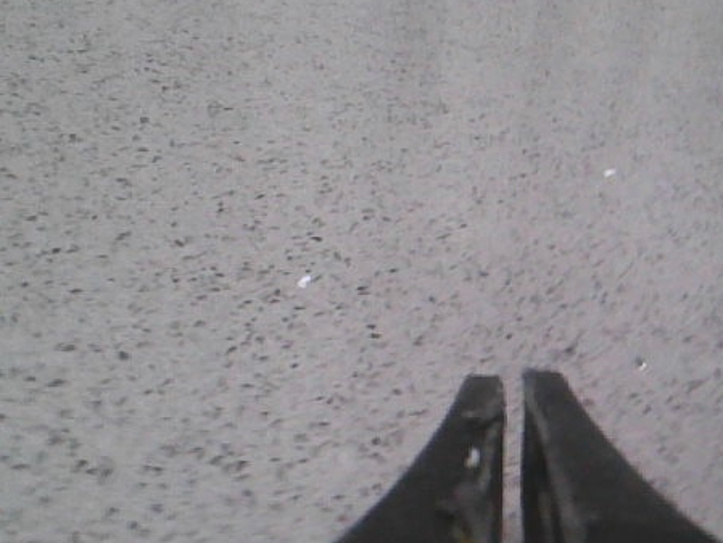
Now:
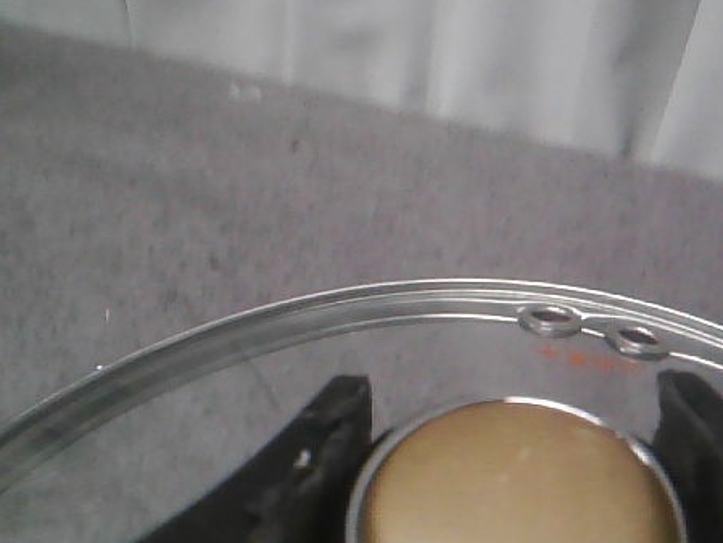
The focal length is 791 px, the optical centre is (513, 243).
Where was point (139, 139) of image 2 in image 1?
out of view
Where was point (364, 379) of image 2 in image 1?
on the gripper
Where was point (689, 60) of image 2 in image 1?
out of view
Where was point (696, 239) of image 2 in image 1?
out of view
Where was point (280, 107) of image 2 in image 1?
out of view
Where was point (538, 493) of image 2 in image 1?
out of view
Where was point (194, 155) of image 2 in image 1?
out of view
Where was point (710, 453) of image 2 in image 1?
on the gripper
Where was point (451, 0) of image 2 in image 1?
out of view
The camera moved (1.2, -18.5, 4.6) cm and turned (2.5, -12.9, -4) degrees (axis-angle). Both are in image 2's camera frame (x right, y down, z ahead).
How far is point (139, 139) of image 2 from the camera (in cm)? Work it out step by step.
Same point in image 1: out of view, so can't triangulate
Estimated depth: about 50.2 cm
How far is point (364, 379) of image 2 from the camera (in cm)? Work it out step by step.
Same point in image 1: it moves with the camera, so can't triangulate
Estimated depth: about 11.8 cm
